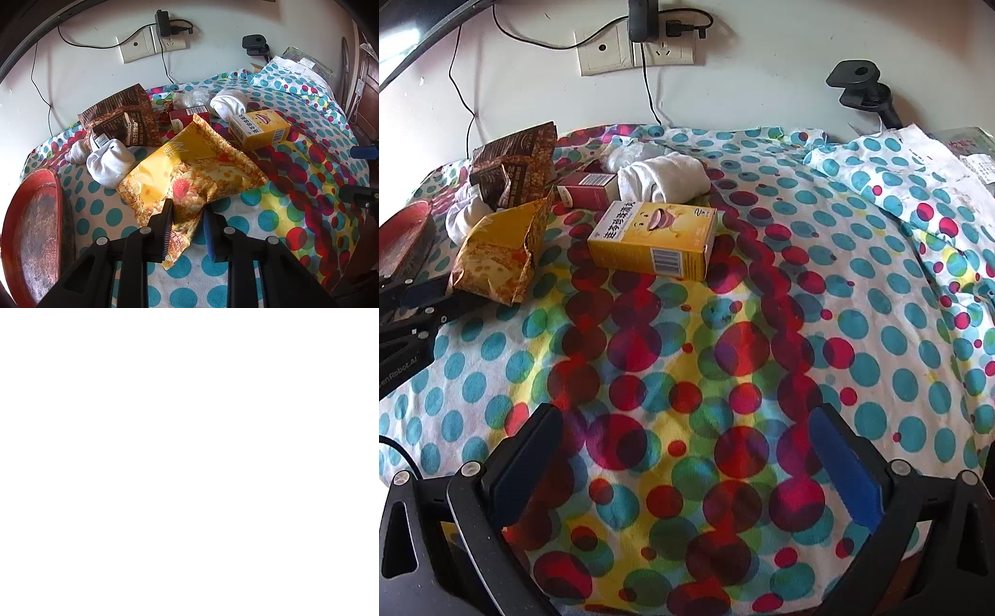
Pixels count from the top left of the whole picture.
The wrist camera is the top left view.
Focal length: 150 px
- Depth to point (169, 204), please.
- 10.6 centimetres
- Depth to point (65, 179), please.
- 20.5 centimetres
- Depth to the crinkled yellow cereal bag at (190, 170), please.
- 10.9 centimetres
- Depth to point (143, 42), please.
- 25.5 centimetres
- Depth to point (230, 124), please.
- 20.4 centimetres
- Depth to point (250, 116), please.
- 19.2 centimetres
